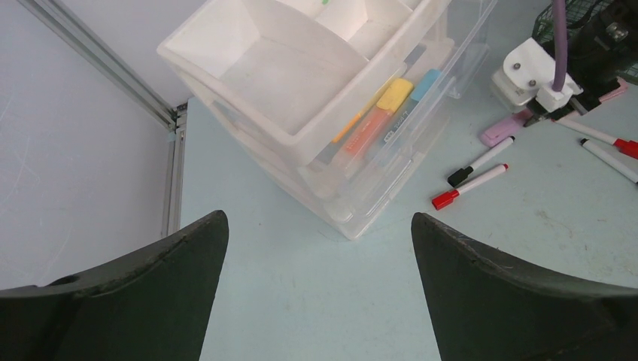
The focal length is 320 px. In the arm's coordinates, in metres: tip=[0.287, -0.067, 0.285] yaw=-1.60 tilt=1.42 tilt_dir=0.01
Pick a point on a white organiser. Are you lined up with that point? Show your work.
White organiser: at (284, 63)
Where the gripper would land if it went straight down: (390, 311)
Gap right in the image ≈ -0.053 m
Gap up in the image ≈ 0.202 m
Image right, in the arm's axes = (cos(yaw), sin(yaw)) = (cos(-1.60), sin(-1.60)) = (-0.029, -1.000)
Image up, in the arm's axes = (-sin(yaw), cos(yaw)) = (1.000, -0.029)
Move = gap right × image right + gap up × image up = -0.053 × (-0.029, -1.000) + 0.202 × (1.000, -0.029) = (0.204, 0.047) m
Goal = tip + move = (0.287, -0.067) + (0.204, 0.047) = (0.491, -0.020) m
Distance to move = √(0.204² + 0.047²) = 0.209 m
Lined up (within 0.02 m)? 0.209 ≥ 0.02, so no
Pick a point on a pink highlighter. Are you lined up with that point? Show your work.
Pink highlighter: at (503, 129)
Where the gripper would land if it went straight down: (390, 311)
Gap right in the image ≈ 0.180 m
Gap up in the image ≈ 0.221 m
Image right, in the arm's axes = (cos(yaw), sin(yaw)) = (cos(-1.60), sin(-1.60)) = (-0.029, -1.000)
Image up, in the arm's axes = (-sin(yaw), cos(yaw)) = (1.000, -0.029)
Move = gap right × image right + gap up × image up = 0.180 × (-0.029, -1.000) + 0.221 × (1.000, -0.029) = (0.216, -0.186) m
Goal = tip + move = (0.287, -0.067) + (0.216, -0.186) = (0.503, -0.253) m
Distance to move = √(0.216² + (-0.186)²) = 0.285 m
Lined up (within 0.02 m)? 0.285 ≥ 0.02, so no
